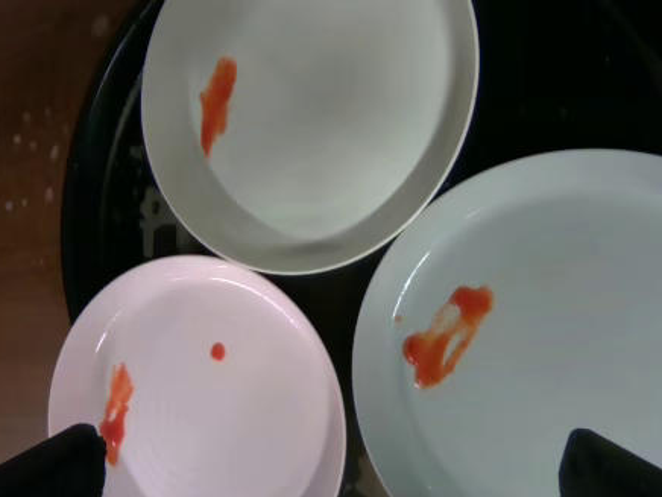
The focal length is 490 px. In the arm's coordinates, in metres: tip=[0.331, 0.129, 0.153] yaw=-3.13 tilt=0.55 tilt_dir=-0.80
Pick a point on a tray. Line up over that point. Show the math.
Tray: pixel (612, 73)
Spot straight below the gripper: (454, 335)
Gap right in the image ≈ 0.064 m
Gap up in the image ≈ 0.116 m
Image right, in the arm's axes = (cos(yaw), sin(yaw)) = (cos(-3.13), sin(-3.13)) = (-1.000, -0.012)
Image up, in the arm's axes = (-sin(yaw), cos(yaw)) = (0.012, -1.000)
Move = gap right * image right + gap up * image up = 0.064 * (-1.000, -0.012) + 0.116 * (0.012, -1.000) = (-0.063, -0.117) m
Target = tip + move = (0.331, 0.129) + (-0.063, -0.117) = (0.268, 0.012) m
Distance to move = sqrt((-0.063)^2 + (-0.117)^2) = 0.133 m
Lined up before moving (within 0.02 m)? 0.133 >= 0.02, so no
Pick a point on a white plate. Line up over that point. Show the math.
White plate: pixel (322, 172)
Spot straight below the gripper: (454, 335)
Gap right in the image ≈ -0.071 m
Gap up in the image ≈ 0.082 m
Image right, in the arm's axes = (cos(yaw), sin(yaw)) = (cos(-3.13), sin(-3.13)) = (-1.000, -0.012)
Image up, in the arm's axes = (-sin(yaw), cos(yaw)) = (0.012, -1.000)
Move = gap right * image right + gap up * image up = -0.071 * (-1.000, -0.012) + 0.082 * (0.012, -1.000) = (0.072, -0.081) m
Target = tip + move = (0.331, 0.129) + (0.072, -0.081) = (0.403, 0.048) m
Distance to move = sqrt(0.072^2 + (-0.081)^2) = 0.108 m
Lined up before moving (within 0.02 m)? 0.108 >= 0.02, so no
